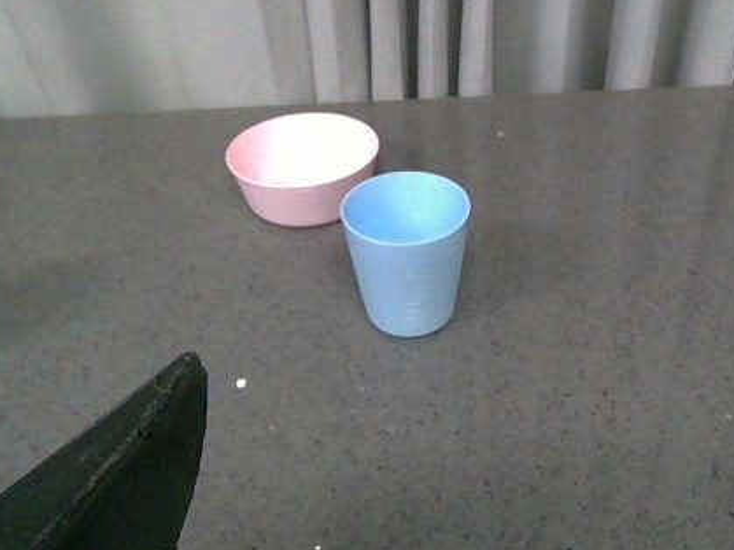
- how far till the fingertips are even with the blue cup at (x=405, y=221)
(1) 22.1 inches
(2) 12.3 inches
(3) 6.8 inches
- 2
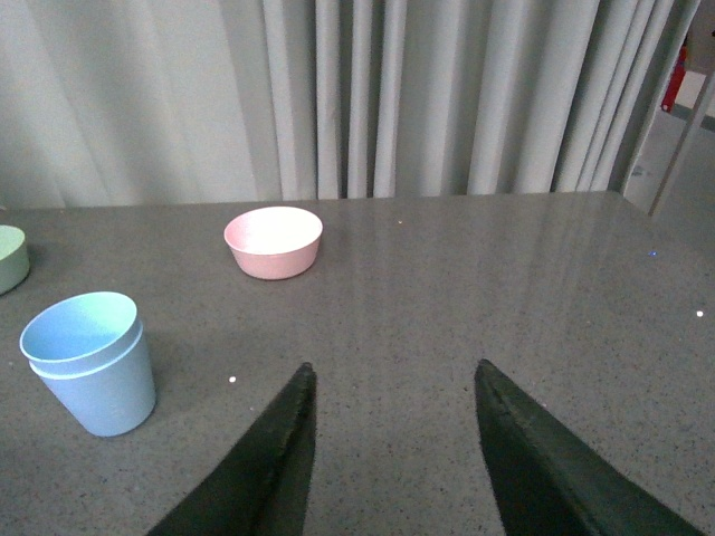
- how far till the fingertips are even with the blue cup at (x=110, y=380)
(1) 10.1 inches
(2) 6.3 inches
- 2
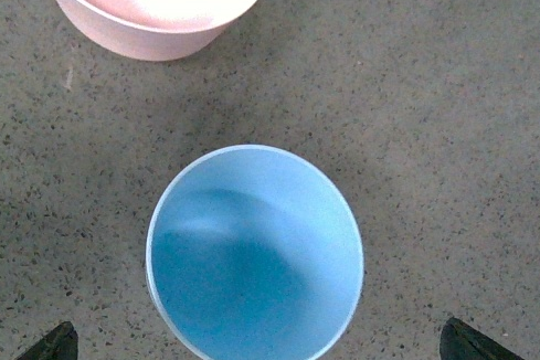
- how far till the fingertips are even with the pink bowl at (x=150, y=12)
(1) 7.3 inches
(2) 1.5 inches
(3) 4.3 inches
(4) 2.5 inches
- 1
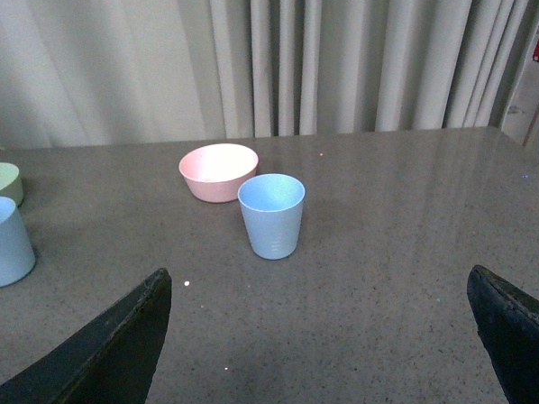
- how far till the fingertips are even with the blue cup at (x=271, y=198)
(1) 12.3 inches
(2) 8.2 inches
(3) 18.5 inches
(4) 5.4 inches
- 1
